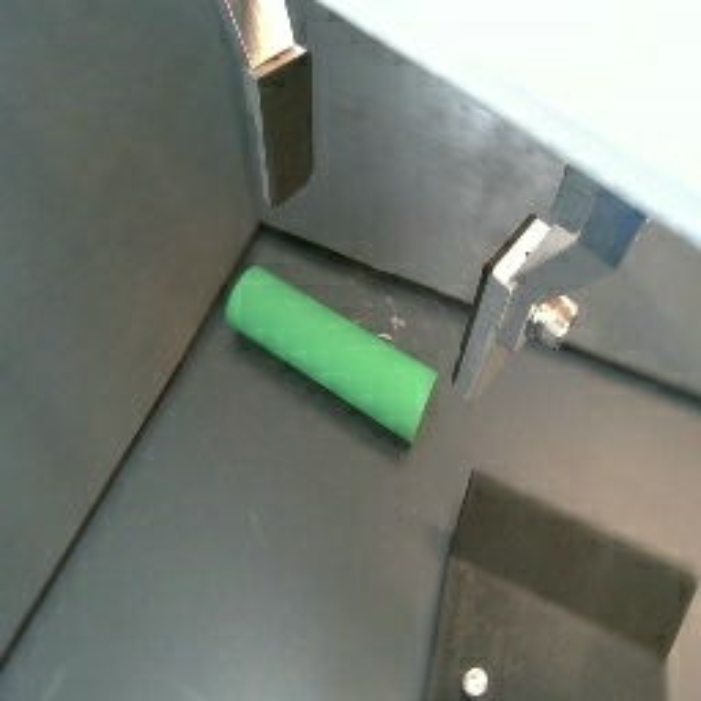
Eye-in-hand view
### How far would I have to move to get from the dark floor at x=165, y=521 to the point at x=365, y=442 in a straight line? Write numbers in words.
Thirteen centimetres

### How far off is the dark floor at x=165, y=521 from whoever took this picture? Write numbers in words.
Twenty-six centimetres

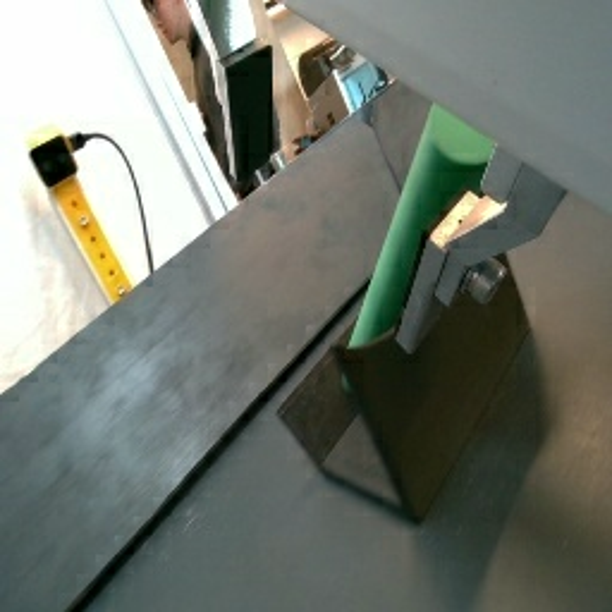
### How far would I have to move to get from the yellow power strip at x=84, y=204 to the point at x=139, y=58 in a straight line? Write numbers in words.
Eighteen centimetres

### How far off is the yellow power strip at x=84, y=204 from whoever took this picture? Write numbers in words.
Forty-nine centimetres

